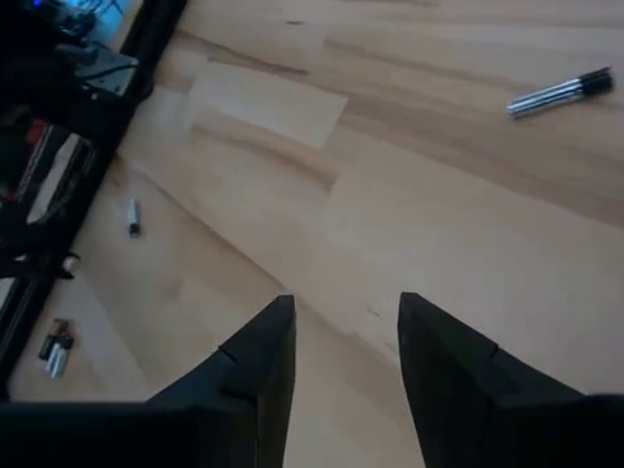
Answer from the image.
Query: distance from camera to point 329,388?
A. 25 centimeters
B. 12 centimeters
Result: A
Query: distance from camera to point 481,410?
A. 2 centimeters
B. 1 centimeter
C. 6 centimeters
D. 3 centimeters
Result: C
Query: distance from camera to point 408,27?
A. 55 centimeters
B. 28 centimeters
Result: B
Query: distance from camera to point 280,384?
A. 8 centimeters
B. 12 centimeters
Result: A
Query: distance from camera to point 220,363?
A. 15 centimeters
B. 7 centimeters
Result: B
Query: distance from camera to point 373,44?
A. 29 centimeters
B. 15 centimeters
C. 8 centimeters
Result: A
